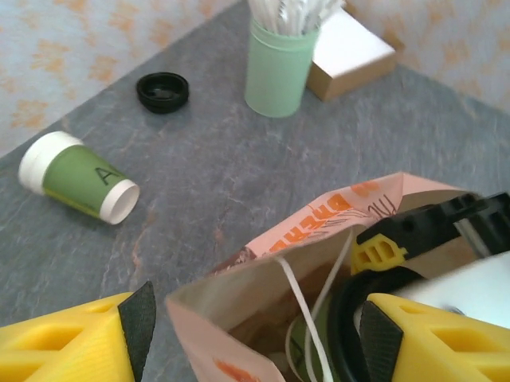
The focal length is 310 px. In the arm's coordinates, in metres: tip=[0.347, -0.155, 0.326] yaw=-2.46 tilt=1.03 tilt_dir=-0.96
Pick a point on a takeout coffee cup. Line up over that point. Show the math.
Takeout coffee cup: pixel (59, 169)
Where the gripper would land: (227, 370)
Offset right in the picture ≈ -0.221 m
Offset up in the picture ≈ 0.214 m
Picture right, in the arm's axes = (cos(yaw), sin(yaw)) = (cos(-2.46), sin(-2.46)) = (-0.777, -0.630)
Picture up, in the arm's axes = (-sin(yaw), cos(yaw)) = (0.630, -0.777)
Move = offset right × picture right + offset up × picture up = -0.221 × (-0.777, -0.630) + 0.214 × (0.630, -0.777) = (0.307, -0.027) m
New position = tip + move = (0.347, -0.155) + (0.307, -0.027) = (0.654, -0.182) m
Distance to move = √(0.307² + (-0.027)²) = 0.308 m
Lined up already (within 0.02 m)? 0.308 ≥ 0.02, so no
